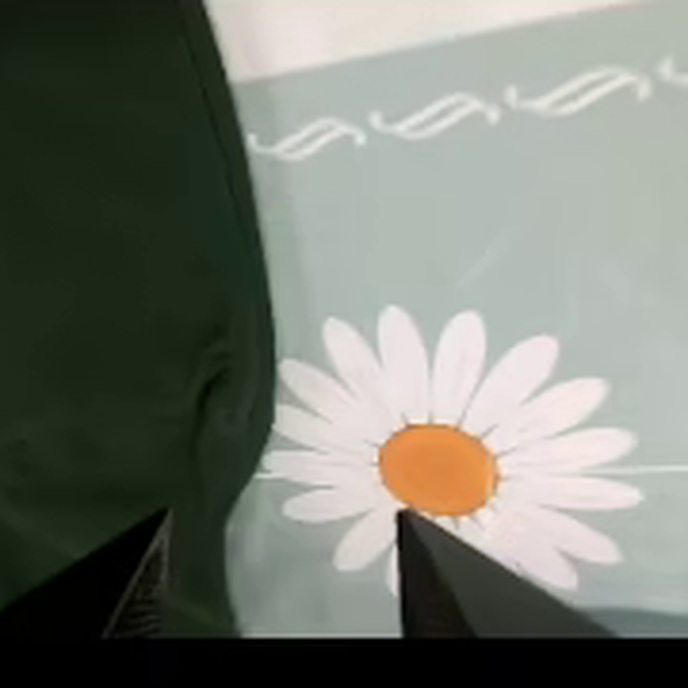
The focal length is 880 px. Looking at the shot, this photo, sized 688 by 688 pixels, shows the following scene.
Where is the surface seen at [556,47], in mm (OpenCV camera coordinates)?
(51, -72, 220)

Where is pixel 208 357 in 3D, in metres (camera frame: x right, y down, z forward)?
(-0.045, 0.004, 0.285)

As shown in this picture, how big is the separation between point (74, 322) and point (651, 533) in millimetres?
200

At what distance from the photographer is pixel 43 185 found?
0.268m

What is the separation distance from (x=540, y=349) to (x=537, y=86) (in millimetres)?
76

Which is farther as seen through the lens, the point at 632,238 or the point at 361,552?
the point at 361,552

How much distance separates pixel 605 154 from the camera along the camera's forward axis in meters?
0.230

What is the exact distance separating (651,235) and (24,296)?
0.647 feet

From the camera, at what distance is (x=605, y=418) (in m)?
0.267

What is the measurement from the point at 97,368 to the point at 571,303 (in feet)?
0.522

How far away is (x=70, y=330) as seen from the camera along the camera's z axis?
29.6cm

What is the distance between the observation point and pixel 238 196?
255 millimetres

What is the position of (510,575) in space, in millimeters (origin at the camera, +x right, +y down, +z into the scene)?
(30, 42, 159)

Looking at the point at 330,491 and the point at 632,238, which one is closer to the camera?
the point at 632,238

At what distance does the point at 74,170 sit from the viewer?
0.263 m

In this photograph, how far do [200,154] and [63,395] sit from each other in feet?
0.371

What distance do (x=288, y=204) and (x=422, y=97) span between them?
0.049 metres

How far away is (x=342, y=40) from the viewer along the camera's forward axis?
0.749ft

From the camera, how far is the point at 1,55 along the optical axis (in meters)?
0.249

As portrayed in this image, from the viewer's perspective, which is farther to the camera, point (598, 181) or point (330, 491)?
point (330, 491)

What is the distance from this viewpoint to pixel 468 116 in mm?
232
